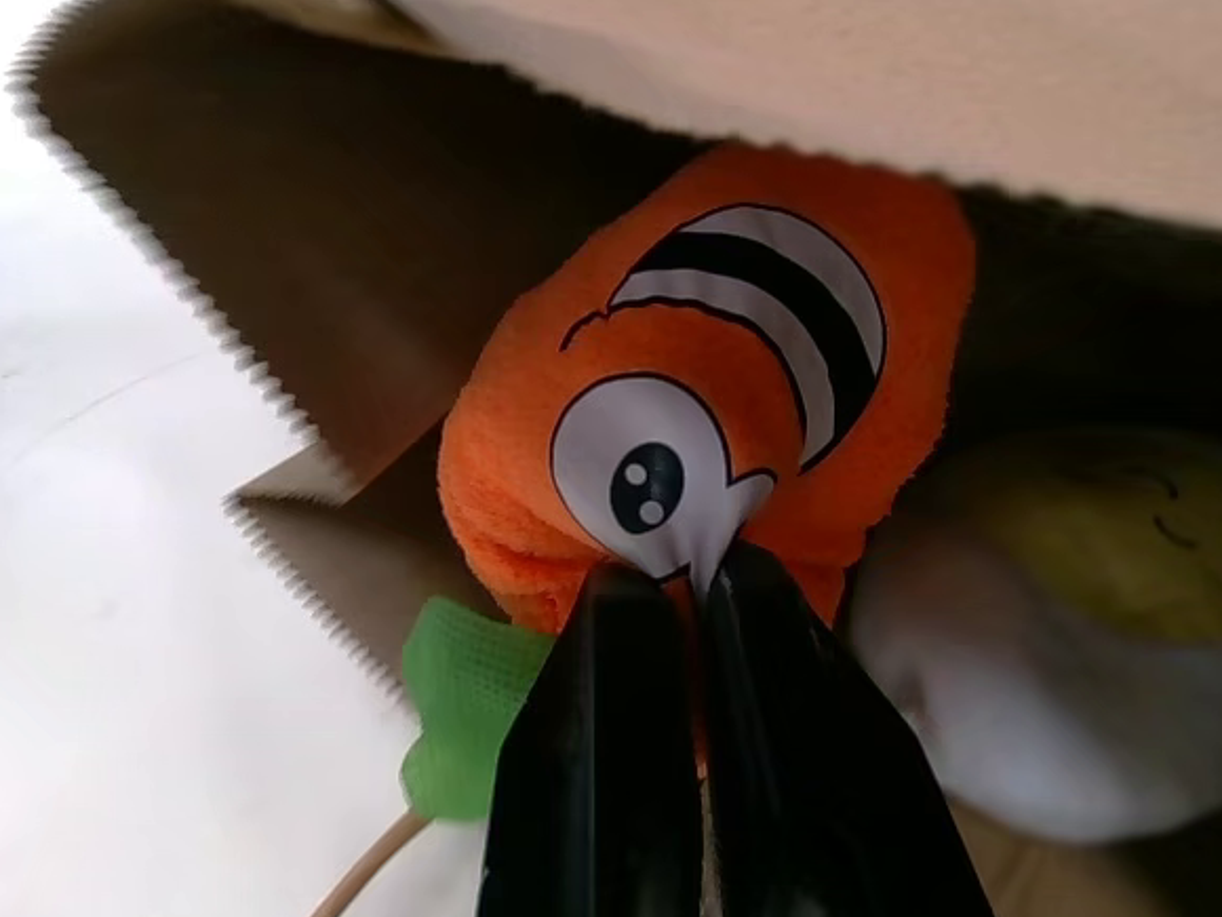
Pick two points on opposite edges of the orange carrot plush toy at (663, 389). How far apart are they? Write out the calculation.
Physical span: about 5.9 cm
Edges: (486, 351), (930, 447)
Span in pixels = sqrt((930 - 486)^2 + (447 - 351)^2) = 454 px
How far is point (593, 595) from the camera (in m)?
0.079
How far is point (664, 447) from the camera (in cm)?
8.4
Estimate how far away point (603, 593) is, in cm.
7.9
